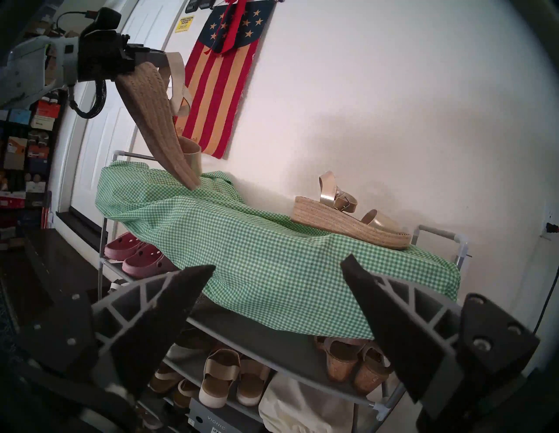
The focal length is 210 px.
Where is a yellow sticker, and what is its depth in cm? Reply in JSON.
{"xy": [183, 24], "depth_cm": 91.3}
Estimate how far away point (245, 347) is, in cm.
42.8
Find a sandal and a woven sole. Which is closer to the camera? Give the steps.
Sandal: at (222, 367), depth ≈ 47.5 cm
Woven sole: at (309, 212), depth ≈ 42.7 cm
Depths: 42.7 < 47.5
Closer: woven sole
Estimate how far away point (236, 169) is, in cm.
78.0
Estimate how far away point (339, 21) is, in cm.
65.1
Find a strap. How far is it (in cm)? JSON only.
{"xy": [249, 366], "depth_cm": 52.1}
